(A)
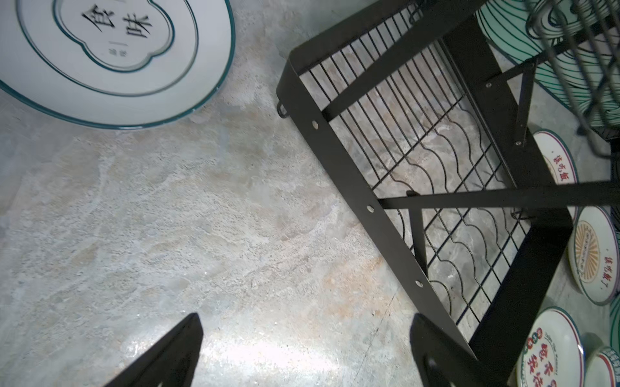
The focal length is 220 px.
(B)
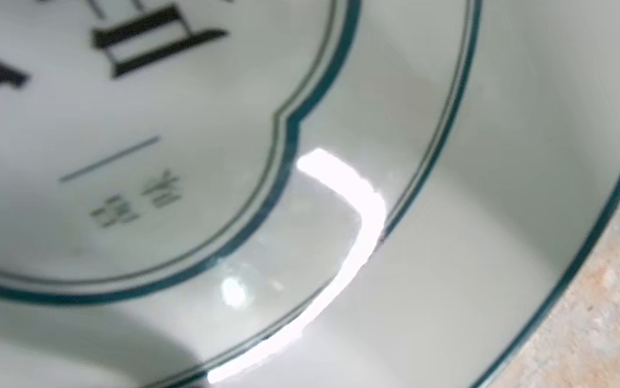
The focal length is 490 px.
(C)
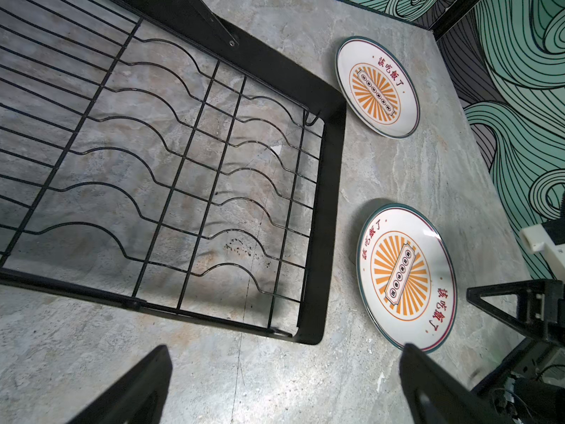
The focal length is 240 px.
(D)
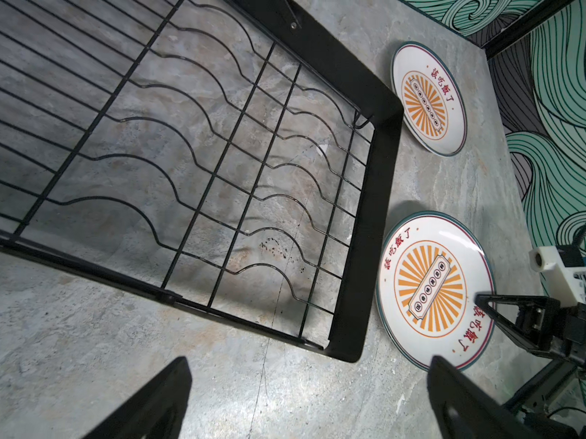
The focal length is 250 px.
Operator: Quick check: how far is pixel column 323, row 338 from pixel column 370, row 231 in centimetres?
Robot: 12.2 cm.
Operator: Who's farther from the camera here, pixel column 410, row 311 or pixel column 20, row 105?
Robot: Pixel column 410, row 311.
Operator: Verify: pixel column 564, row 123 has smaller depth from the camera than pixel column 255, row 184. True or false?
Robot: False.
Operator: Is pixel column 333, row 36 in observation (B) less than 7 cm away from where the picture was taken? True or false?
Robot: False.
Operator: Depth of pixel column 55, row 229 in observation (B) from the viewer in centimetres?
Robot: 10.1 cm.
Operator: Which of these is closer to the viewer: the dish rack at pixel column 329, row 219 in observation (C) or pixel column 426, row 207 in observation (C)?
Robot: The dish rack at pixel column 329, row 219 in observation (C).
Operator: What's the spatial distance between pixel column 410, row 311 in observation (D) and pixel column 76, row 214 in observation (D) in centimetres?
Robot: 37.0 cm.
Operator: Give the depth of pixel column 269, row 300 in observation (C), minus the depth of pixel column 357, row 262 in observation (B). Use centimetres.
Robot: 15.2 cm.
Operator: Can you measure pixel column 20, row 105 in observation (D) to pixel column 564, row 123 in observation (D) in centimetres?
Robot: 90.0 cm.
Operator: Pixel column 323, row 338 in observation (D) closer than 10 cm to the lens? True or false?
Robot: False.
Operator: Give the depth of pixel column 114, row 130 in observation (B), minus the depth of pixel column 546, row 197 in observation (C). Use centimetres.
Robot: -44.2 cm.
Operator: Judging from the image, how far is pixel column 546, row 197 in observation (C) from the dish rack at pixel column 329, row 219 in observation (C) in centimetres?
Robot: 62.9 cm.
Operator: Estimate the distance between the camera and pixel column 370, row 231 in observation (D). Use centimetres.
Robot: 25.0 cm.
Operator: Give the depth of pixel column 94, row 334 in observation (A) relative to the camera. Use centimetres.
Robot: 18.2 cm.
